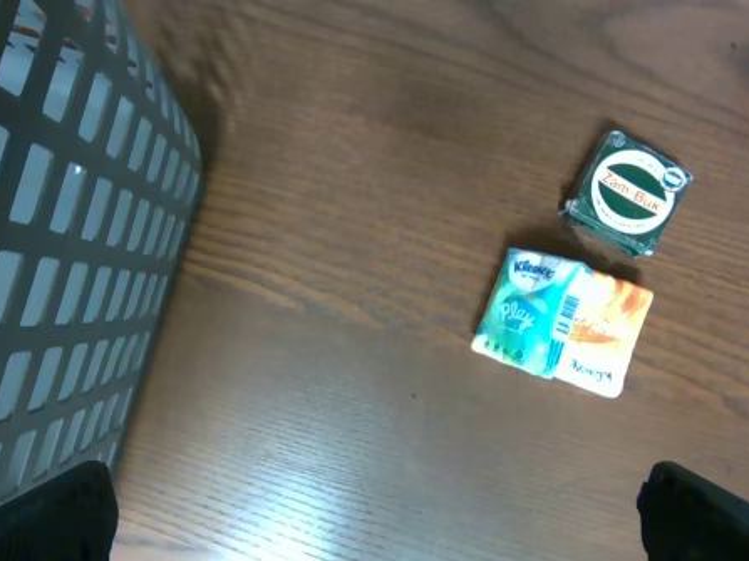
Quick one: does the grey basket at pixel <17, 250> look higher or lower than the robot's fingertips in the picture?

higher

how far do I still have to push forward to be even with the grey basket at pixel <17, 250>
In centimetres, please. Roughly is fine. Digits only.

10

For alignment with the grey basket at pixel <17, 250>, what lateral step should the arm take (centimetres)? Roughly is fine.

left by 12

